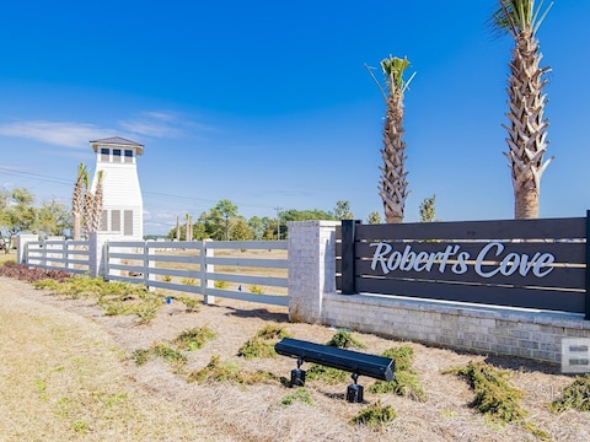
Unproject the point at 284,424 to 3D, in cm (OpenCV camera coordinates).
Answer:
(-8, 159, 340)

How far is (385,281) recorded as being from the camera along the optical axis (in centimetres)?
651

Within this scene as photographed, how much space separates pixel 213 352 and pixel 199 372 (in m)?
1.06

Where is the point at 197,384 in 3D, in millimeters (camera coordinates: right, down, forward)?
(-971, 1648, 4414)

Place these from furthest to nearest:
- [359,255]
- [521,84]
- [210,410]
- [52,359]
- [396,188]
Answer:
[396,188], [521,84], [359,255], [52,359], [210,410]

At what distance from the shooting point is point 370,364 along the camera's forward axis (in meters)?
3.58

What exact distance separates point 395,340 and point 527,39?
644 cm

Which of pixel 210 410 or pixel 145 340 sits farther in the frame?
pixel 145 340

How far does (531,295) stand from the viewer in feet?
16.3

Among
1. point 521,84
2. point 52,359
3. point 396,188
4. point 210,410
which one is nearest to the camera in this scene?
point 210,410

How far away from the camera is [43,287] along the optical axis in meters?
13.0

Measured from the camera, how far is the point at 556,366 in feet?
14.9

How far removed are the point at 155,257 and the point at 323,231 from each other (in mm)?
6129

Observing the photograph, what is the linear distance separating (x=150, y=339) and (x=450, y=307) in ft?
14.2

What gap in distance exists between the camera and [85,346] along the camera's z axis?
626cm

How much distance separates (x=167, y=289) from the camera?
11711mm

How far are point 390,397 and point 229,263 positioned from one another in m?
5.96

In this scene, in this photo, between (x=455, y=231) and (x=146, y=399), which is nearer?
(x=146, y=399)

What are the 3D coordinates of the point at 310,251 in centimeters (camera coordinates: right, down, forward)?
(27, 51, 732)

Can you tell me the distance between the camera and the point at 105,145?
94.0 feet

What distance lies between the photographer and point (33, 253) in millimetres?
20293

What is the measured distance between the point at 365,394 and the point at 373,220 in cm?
3217

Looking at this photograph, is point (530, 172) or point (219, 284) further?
point (219, 284)
